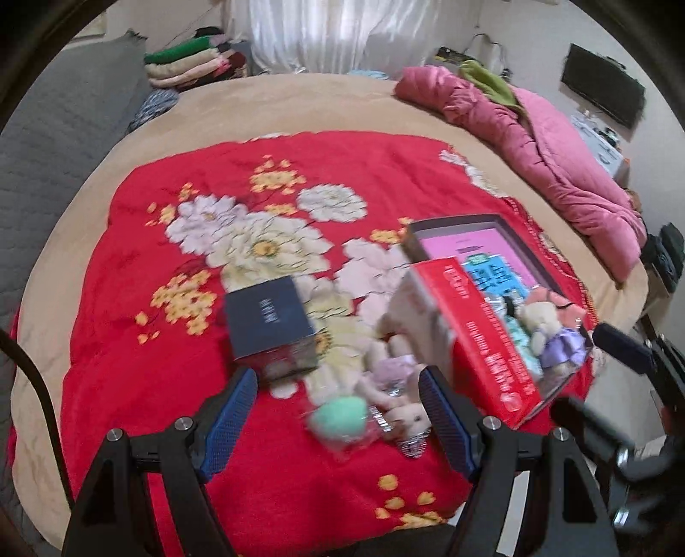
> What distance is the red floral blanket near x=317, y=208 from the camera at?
0.404 m.
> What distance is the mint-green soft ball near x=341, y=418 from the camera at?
0.208 m.
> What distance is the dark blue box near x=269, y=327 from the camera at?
0.221 m.
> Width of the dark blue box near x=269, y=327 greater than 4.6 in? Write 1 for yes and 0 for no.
0
